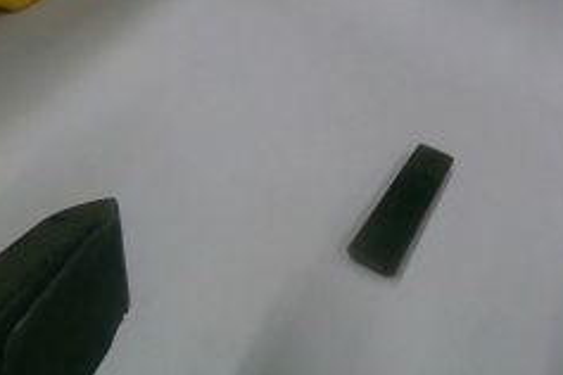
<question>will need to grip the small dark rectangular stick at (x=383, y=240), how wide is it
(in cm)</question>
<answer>1.7 cm</answer>
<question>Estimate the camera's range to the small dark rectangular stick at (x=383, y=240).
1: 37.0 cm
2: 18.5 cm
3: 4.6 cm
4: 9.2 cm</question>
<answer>2</answer>
